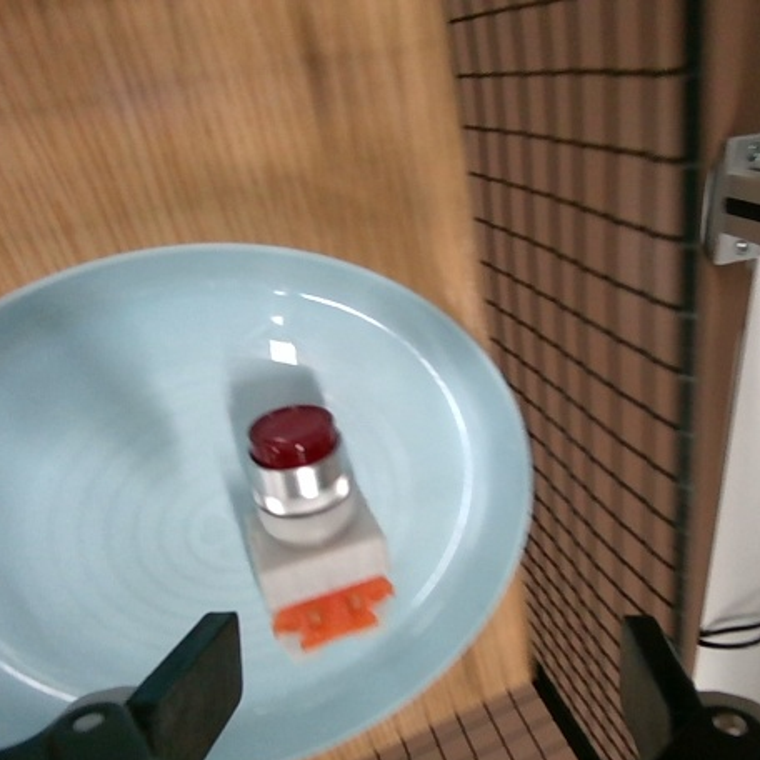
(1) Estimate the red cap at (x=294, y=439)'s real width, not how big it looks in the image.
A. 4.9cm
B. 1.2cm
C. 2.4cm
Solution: C
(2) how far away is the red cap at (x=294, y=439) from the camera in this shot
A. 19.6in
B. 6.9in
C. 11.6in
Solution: B
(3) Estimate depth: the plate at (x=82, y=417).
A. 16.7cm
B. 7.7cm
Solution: A
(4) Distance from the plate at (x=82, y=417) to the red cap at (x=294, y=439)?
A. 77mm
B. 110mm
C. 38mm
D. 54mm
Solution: D
